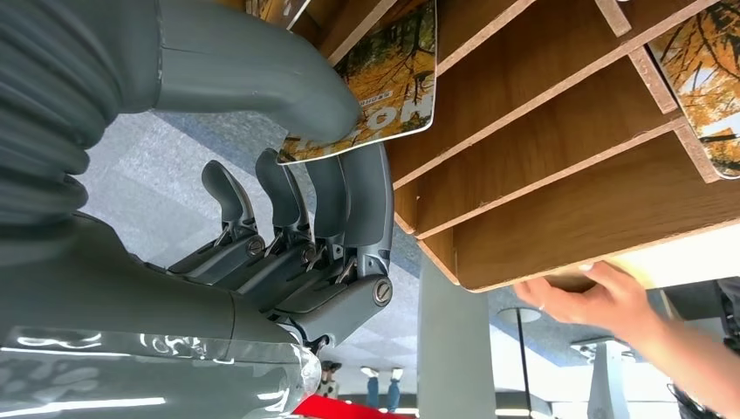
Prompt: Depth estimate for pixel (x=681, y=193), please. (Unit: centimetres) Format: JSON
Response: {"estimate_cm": 11.3}

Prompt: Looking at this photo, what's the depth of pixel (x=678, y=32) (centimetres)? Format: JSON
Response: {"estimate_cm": 9.8}

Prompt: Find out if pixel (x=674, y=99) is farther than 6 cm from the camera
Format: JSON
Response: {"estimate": true}

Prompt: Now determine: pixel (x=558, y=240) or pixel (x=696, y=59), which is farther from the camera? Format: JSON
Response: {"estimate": "pixel (x=558, y=240)"}

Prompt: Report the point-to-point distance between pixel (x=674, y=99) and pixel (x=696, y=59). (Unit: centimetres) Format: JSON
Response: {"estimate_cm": 1.1}

